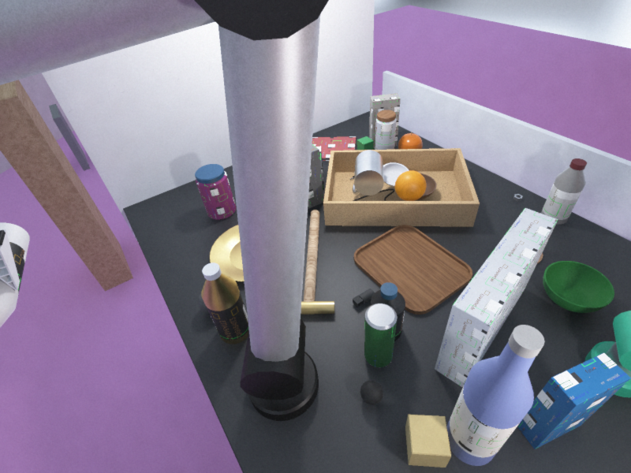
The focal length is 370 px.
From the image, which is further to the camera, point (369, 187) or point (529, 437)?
point (369, 187)

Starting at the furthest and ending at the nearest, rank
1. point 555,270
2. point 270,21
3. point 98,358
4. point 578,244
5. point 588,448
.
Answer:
point 98,358
point 578,244
point 555,270
point 588,448
point 270,21

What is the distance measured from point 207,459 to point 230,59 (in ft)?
4.879

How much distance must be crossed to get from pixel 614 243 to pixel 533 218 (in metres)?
0.371

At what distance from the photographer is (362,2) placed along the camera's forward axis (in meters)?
1.206

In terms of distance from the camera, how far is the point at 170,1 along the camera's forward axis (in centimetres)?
23.7

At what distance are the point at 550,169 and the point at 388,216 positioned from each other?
500 millimetres

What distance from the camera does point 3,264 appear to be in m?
0.477

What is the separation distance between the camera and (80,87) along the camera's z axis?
2.985ft

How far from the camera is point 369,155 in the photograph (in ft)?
3.249

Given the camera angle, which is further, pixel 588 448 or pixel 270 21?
pixel 588 448

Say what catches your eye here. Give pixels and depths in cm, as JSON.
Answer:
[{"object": "cube", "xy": [365, 143], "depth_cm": 122.0}, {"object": "jar", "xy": [215, 191], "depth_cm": 98.3}, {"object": "tray", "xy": [413, 267], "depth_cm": 86.3}]

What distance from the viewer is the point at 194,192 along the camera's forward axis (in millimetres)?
1163

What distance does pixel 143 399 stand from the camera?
155.3 cm

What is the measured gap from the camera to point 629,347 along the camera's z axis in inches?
22.14

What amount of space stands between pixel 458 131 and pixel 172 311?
1.048m

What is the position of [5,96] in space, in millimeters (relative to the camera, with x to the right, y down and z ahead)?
(-1130, -511, 1358)

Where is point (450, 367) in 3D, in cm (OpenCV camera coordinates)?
(23.5, 22.8, 64.6)
